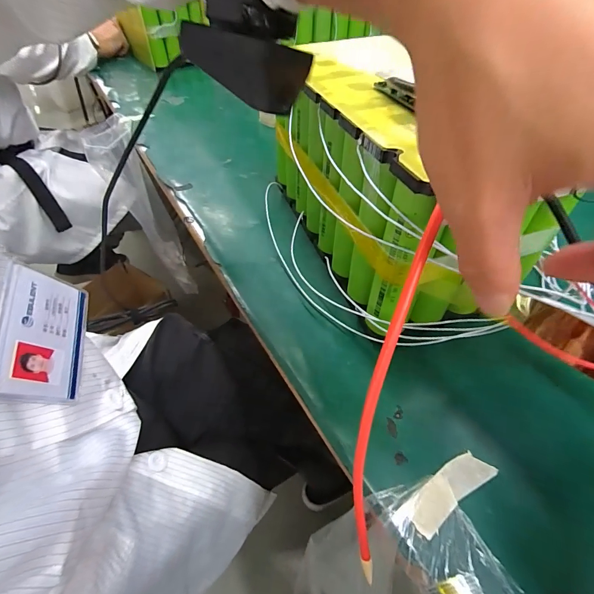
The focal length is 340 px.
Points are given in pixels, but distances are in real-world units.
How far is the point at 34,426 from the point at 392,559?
37.8 centimetres

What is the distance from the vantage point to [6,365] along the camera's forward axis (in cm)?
21.6

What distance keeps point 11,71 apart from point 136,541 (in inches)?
31.29

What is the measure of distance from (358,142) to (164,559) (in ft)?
1.280

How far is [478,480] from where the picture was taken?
20.8 centimetres

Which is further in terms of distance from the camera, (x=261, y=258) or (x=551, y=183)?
(x=261, y=258)

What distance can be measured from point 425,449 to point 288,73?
22.8 cm

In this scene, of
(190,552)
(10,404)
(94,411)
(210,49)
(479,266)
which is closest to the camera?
(479,266)

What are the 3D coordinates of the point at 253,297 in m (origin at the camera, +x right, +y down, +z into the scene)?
(-0.041, 0.000, 0.315)

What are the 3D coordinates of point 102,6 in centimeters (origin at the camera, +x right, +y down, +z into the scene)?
(-10.7, -16.1, 18.4)

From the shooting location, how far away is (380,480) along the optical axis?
8.22 inches

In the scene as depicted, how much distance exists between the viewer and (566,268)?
0.149m

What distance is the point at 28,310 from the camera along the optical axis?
0.240 meters

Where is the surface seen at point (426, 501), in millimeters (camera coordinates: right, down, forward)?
(75, 119, 200)

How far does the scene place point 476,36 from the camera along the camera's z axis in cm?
9.0

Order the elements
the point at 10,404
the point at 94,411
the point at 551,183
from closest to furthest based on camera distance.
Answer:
the point at 551,183 < the point at 10,404 < the point at 94,411

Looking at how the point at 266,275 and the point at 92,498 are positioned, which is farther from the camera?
the point at 266,275

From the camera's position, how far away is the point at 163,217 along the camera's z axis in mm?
732

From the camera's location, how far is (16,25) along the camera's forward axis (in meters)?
0.178

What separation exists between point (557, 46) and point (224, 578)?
0.875 meters

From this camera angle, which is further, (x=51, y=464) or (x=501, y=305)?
(x=51, y=464)

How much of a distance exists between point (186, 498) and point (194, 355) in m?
0.155

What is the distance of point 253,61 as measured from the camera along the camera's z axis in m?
0.161
